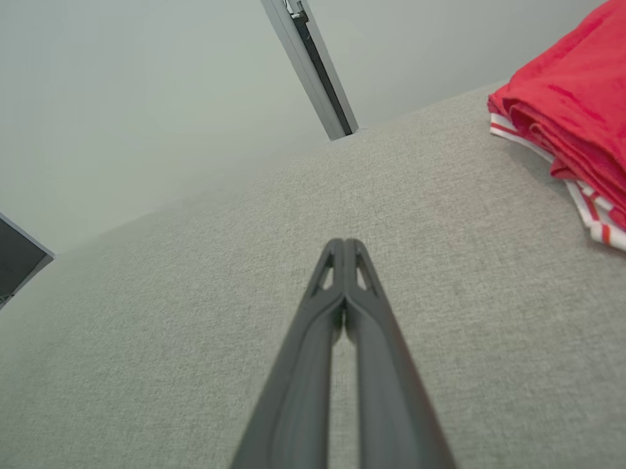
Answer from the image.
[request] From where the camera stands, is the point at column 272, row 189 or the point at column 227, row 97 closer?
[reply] the point at column 272, row 189
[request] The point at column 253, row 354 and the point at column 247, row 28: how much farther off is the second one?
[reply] 39.7 centimetres
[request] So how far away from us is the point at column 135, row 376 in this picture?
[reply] 23.1 centimetres
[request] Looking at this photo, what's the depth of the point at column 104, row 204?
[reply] 90.5 centimetres
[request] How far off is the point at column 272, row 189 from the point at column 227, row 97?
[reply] 41.7 centimetres
